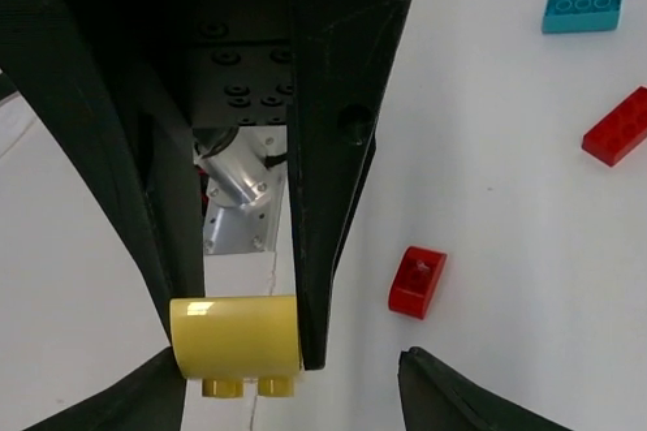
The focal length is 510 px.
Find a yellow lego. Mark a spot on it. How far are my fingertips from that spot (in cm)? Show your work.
Where the fingertips would meet: pixel (291, 361), depth ~ 14.9 cm
Yellow lego: pixel (236, 339), depth ~ 12.9 cm
Ahead = object depth - fingertip depth = 12.9 - 14.9 = -2.0 cm
Right of the fingertips ~ -1.3 cm
Down from the fingertips ~ -0.8 cm
Distance = sqrt(ahead**2 + right**2 + down**2) = sqrt((-2.0)**2 + (-1.3)**2 + (-0.8)**2) = 2.5 cm
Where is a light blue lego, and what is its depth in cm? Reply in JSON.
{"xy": [583, 9], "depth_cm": 46.8}
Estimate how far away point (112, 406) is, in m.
0.10
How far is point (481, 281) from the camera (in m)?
0.43
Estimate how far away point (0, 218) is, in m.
0.72
